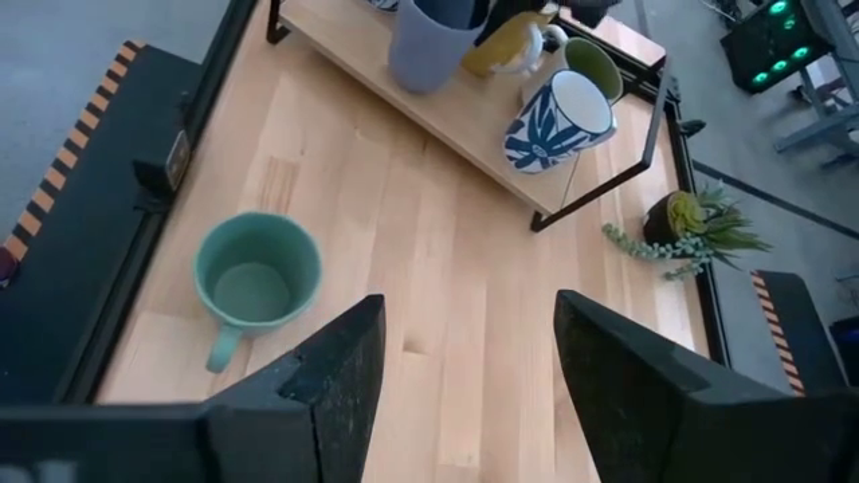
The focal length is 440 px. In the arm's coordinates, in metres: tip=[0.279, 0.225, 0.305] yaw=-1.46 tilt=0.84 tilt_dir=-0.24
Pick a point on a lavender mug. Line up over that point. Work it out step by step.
Lavender mug: at (432, 39)
Going straight down, the gripper lands at: (308, 398)
Error right in the picture: about 0.064 m
Error up in the picture: about 0.322 m
Picture right, in the arm's axes = (cos(yaw), sin(yaw)) = (cos(-1.46), sin(-1.46)) = (0.111, -0.994)
Picture up, in the arm's axes = (-sin(yaw), cos(yaw)) = (0.994, 0.111)
Move = error right * picture right + error up * picture up = 0.064 * (0.111, -0.994) + 0.322 * (0.994, 0.111) = (0.327, -0.028) m
New position = tip + move = (0.279, 0.225) + (0.327, -0.028) = (0.606, 0.197) m
Length of the move = sqrt(0.327^2 + (-0.028)^2) = 0.328 m
Lined up to begin with (within 0.02 m)? 0.328 >= 0.02, so no
